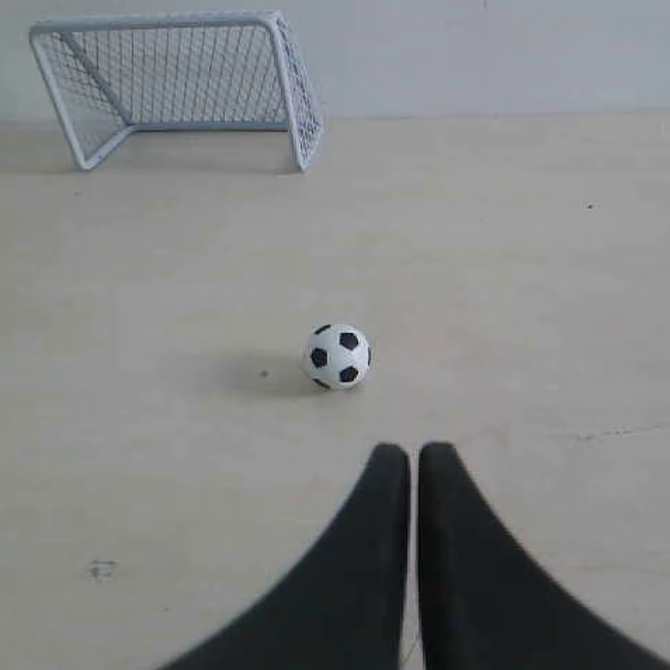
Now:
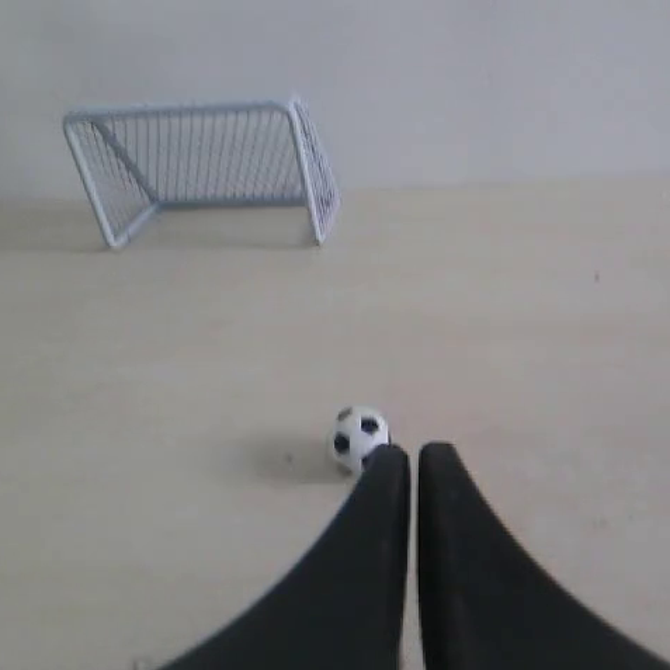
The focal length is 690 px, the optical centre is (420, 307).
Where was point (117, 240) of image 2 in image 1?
[88, 163]
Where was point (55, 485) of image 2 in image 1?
[20, 399]
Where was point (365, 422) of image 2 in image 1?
[345, 337]
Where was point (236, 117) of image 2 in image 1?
[216, 33]
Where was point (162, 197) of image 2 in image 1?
[136, 119]
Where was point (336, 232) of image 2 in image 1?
[319, 159]
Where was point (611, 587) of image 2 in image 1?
[593, 501]
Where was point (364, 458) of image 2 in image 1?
[342, 373]
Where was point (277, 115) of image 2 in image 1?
[259, 32]
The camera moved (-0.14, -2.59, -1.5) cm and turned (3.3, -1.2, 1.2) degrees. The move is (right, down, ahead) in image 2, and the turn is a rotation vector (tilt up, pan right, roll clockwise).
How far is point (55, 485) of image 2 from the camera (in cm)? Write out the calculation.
In image 1: (20, 399)
Lens distortion: small
Corrected for the turn = (20, 399) rotated by (-3.3, 1.2, -1.2) degrees = (38, 447)
Shift in y = 447 - 485 = -38 px
Pixels from centre = 447 - 307 = 140 px
Depth = (focal length * move down - pixels from centre * move ahead) / shift = (690 * (-2.59) - 140 * (-1.5)) / (-38) = (-1787.1 - (-210)) / (-38) = -1577.1 / (-38) = 41.5 cm
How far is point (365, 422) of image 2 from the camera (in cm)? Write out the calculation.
In image 1: (345, 337)
Lens distortion: small
Corrected for the turn = (345, 337) rotated by (-3.3, 1.2, -1.2) degrees = (360, 378)
Shift in y = 378 - 422 = -44 px
Pixels from centre = 378 - 307 = 71 px
Depth = (focal length * move down - pixels from centre * move ahead) / shift = (690 * (-2.59) - 71 * (-1.5)) / (-44) = (-1787.1 - (-106.5)) / (-44) = -1680.6 / (-44) = 38.2 cm
